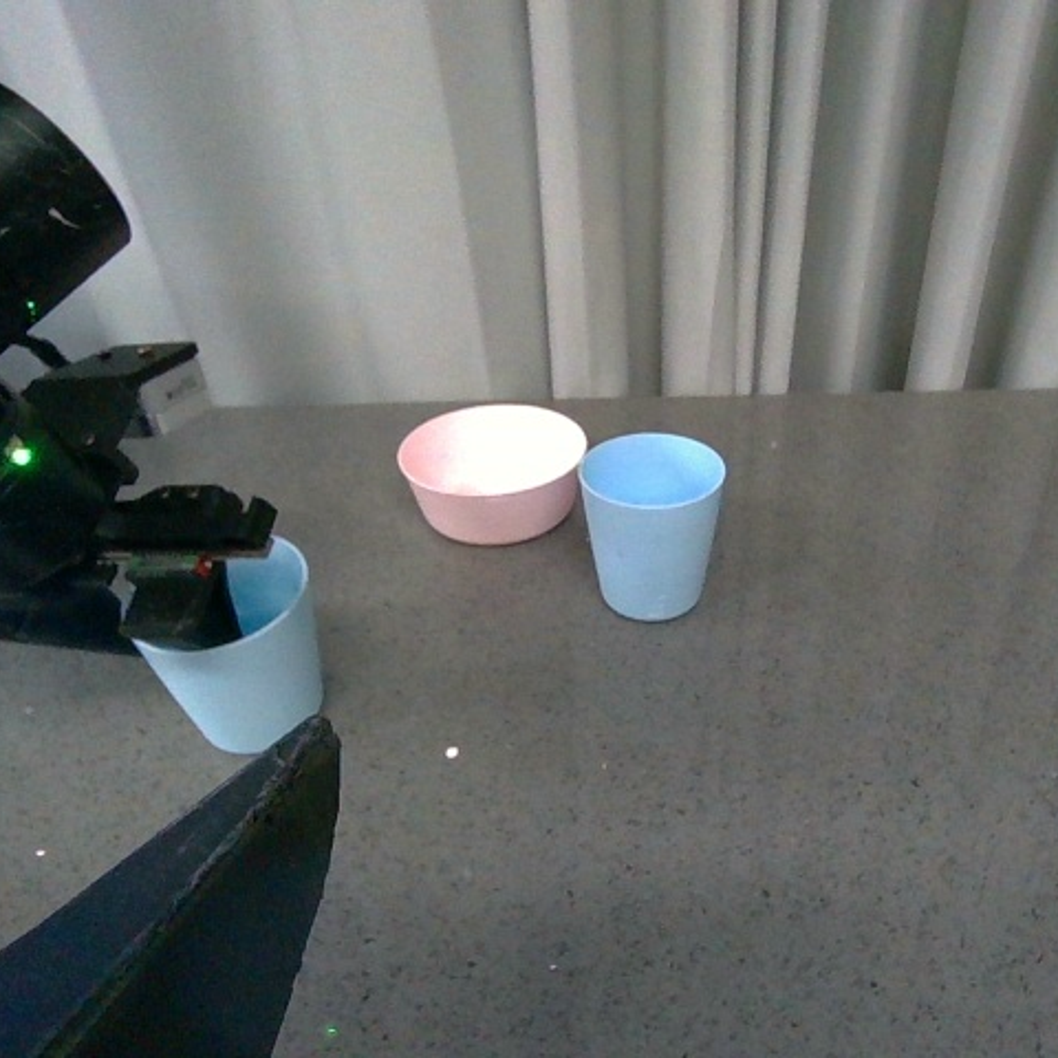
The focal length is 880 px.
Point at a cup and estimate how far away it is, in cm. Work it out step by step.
Location: (653, 486)
Edges: (652, 433), (652, 620)
Size in pixels = 620 − 433 = 187 px
Actual size ≈ 10.4 cm
Distance = focal length × actual size / size in pixels = 880 × 10.4 / 187 = 48.9 cm
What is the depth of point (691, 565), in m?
0.467
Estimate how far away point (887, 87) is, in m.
0.612
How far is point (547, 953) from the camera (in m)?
0.324
